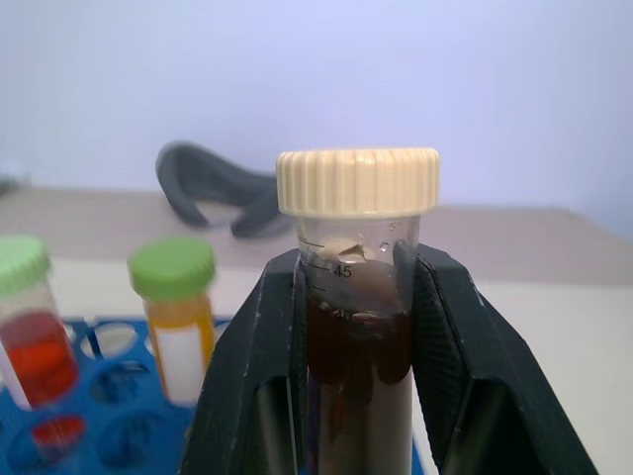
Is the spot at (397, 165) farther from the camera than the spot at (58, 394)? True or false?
false

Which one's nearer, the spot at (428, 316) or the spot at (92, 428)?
spot at (428, 316)

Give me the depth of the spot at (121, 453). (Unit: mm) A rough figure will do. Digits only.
161

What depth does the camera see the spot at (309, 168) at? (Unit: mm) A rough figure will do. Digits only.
71

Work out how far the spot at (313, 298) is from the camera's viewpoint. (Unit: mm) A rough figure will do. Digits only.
79

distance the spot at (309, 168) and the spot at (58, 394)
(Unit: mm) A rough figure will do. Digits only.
180

